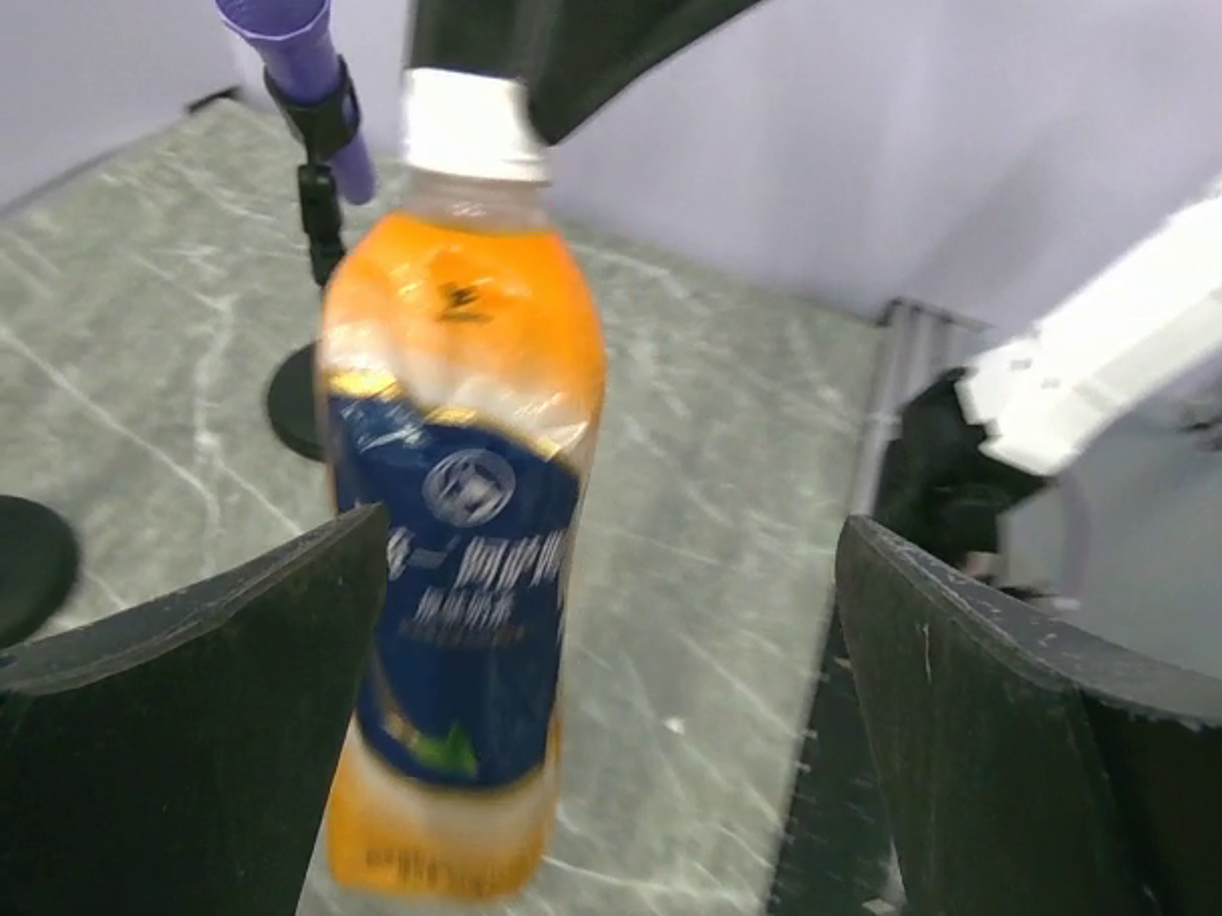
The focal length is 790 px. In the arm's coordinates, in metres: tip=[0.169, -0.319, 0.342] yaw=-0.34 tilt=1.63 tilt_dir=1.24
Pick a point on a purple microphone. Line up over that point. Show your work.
Purple microphone: pixel (284, 11)
Spot straight below the gripper: (564, 747)
Gap right in the picture: about -0.147 m
Gap up in the picture: about 0.269 m
Picture right, in the arm's axes = (cos(yaw), sin(yaw)) = (cos(-0.34), sin(-0.34)) = (0.943, -0.333)
Picture up, in the arm's axes = (-sin(yaw), cos(yaw)) = (0.333, 0.943)
Move = gap right * picture right + gap up * picture up = -0.147 * (0.943, -0.333) + 0.269 * (0.333, 0.943) = (-0.049, 0.303) m
Goal = tip + move = (0.169, -0.319) + (-0.049, 0.303) = (0.120, -0.016) m
Length of the move = sqrt((-0.049)^2 + 0.303^2) = 0.307 m
Lined up to begin with (within 0.02 m)? 0.307 >= 0.02, so no
